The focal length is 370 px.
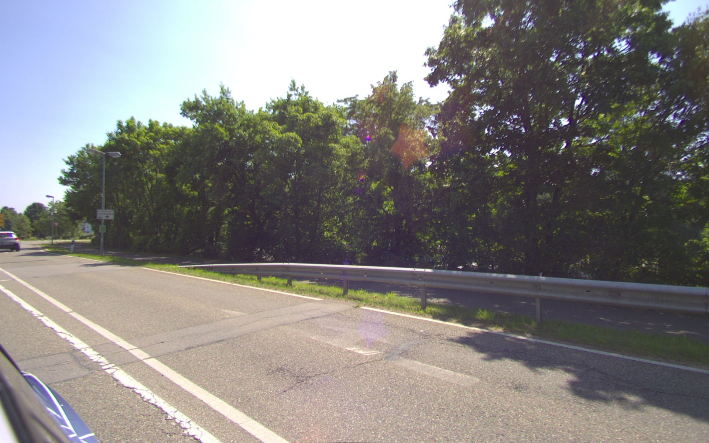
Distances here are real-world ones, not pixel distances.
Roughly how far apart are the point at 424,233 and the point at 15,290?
555 inches

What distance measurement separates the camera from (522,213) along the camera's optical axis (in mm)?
10576

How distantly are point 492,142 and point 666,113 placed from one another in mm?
4484

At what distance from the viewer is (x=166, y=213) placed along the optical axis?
31171 millimetres

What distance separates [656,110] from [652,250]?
3.29m

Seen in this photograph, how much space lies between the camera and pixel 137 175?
34.3 meters

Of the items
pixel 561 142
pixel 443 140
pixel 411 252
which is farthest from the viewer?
pixel 411 252

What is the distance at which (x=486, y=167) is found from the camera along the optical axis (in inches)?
445

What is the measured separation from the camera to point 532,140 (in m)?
9.80

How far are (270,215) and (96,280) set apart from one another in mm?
12506

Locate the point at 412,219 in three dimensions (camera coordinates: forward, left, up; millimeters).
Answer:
(13830, -2372, 32)

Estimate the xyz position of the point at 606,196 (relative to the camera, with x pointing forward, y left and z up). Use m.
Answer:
(9.18, -6.40, 0.56)

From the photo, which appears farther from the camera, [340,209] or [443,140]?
[340,209]

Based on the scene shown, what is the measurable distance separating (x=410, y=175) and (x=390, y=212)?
2026mm

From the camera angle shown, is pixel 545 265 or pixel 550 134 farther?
pixel 545 265

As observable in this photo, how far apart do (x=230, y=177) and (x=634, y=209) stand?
60.9ft

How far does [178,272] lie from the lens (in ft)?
38.7

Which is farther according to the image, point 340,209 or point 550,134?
point 340,209

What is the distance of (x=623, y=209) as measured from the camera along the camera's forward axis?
1036 centimetres

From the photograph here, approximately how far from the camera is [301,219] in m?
17.6

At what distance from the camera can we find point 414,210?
15.7m

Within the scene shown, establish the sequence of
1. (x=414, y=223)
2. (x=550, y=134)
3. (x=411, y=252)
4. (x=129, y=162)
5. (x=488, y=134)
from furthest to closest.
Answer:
(x=129, y=162), (x=411, y=252), (x=414, y=223), (x=488, y=134), (x=550, y=134)

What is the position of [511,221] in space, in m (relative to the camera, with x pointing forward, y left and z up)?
(10.81, -4.78, -0.03)
